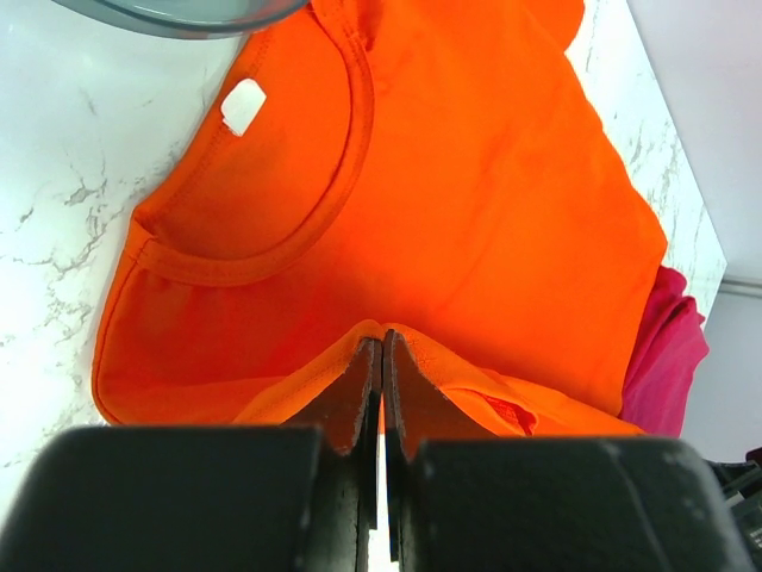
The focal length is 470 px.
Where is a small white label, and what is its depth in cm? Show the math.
Position in the image: (244, 100)
Endpoints: (228, 125), (257, 82)
Apparent size = sqrt((257 - 228)**2 + (125 - 82)**2) = 52 px
Actual size ~ 2.8 cm
Depth = focal length * actual size / apparent size = 470 * 2.8 / 52 = 25.3 cm
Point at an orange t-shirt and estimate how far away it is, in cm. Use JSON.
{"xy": [424, 178], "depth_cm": 32.7}
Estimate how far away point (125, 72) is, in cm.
21.0
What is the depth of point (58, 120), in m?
0.198
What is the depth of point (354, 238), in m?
0.296
